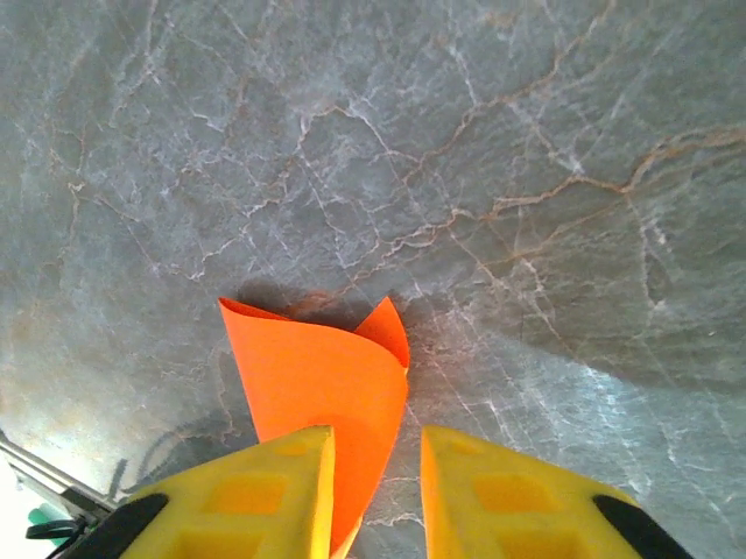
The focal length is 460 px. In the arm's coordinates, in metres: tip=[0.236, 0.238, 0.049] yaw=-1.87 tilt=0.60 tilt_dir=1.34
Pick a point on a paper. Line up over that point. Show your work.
Paper: pixel (309, 375)
Spot straight below the gripper: (452, 361)
Error right in the picture ≈ -0.041 m
Error up in the picture ≈ -0.016 m
Picture right, in the arm's axes = (cos(yaw), sin(yaw)) = (cos(-1.87), sin(-1.87)) = (-0.295, -0.956)
Picture up, in the arm's axes = (-sin(yaw), cos(yaw)) = (0.956, -0.295)
Move = error right × picture right + error up × picture up = -0.041 × (-0.295, -0.956) + (-0.016) × (0.956, -0.295) = (-0.003, 0.044) m
Target = tip + move = (0.236, 0.238) + (-0.003, 0.044) = (0.233, 0.282) m
Distance to move = √((-0.003)² + 0.044²) = 0.044 m
Lined up already (within 0.02 m)? 0.044 ≥ 0.02, so no
